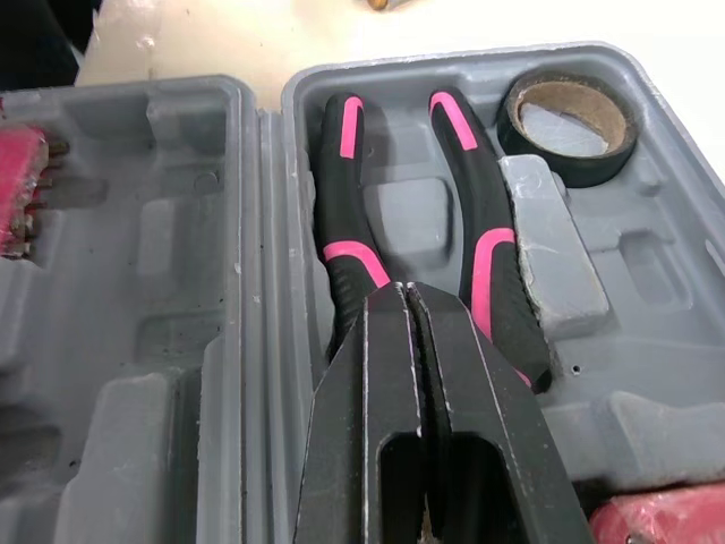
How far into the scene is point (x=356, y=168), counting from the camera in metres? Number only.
0.126

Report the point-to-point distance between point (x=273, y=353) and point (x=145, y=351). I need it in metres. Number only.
0.035

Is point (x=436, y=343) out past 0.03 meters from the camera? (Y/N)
Y

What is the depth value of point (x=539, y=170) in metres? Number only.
0.128

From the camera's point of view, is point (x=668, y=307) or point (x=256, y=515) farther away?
point (x=668, y=307)

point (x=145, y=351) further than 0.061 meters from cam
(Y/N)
Y

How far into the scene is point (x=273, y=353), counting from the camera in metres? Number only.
0.099

